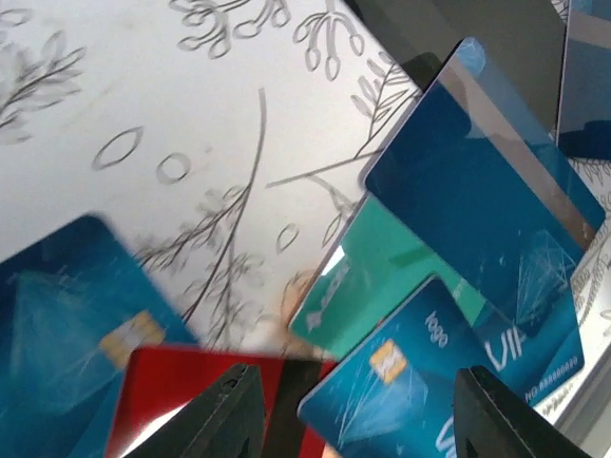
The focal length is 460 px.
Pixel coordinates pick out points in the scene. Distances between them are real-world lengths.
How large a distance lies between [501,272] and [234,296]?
0.275ft

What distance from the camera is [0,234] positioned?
0.303ft

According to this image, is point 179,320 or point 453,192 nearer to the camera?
point 179,320

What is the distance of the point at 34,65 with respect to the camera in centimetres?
9.0

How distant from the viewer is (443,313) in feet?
0.436

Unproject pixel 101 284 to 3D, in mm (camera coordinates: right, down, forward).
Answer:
(-42, 12, 100)

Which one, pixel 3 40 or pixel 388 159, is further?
pixel 388 159

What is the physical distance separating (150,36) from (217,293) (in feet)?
0.187

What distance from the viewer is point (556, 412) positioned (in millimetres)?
160

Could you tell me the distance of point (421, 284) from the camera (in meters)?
0.129

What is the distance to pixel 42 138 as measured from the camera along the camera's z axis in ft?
0.303

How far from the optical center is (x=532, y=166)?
0.138m

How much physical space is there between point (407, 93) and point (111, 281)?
0.085m

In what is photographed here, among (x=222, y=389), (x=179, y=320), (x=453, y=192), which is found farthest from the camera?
(x=453, y=192)

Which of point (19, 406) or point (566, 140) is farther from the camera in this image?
point (566, 140)

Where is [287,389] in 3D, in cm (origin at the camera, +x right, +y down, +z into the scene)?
(-0.4, 4.1, 11.8)

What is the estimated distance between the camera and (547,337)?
151 mm

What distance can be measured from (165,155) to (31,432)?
0.206 feet

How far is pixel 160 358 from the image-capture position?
0.106m

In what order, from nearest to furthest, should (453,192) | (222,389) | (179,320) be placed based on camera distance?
(222,389) → (179,320) → (453,192)

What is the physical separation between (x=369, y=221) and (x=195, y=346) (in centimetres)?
5.3

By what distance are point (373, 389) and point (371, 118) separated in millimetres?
74

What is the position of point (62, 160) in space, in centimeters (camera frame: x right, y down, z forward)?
(-4.7, -1.3, 9.4)
